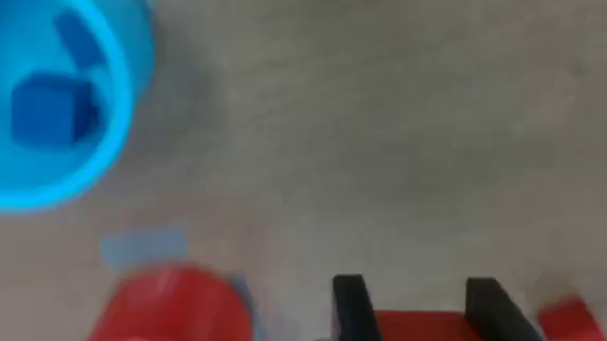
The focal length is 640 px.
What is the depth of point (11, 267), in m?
0.337
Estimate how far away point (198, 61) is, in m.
0.299
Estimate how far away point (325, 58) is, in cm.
29.7
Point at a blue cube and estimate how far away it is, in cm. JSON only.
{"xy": [52, 105], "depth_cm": 27.5}
